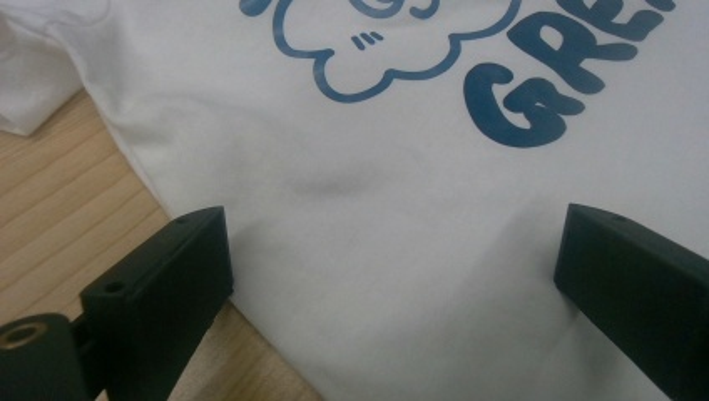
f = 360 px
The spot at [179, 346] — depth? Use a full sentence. By my estimate, the spot at [179, 346] is 7.0cm from the camera.
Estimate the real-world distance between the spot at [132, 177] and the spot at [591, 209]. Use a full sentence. The direct distance between the spot at [132, 177] and the spot at [591, 209] works out to 13.2cm.
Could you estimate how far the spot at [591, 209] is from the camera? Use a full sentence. The depth at the spot at [591, 209] is 8.6cm.
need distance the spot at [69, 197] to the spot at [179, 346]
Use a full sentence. A string stretched from the spot at [69, 197] to the spot at [179, 346] would measure 7.7cm.
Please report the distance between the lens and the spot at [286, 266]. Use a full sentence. From the lens, the spot at [286, 266] is about 9.7cm away.
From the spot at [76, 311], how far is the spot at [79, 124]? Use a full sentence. Between the spot at [76, 311] and the spot at [79, 124], the distance is 6.7cm.
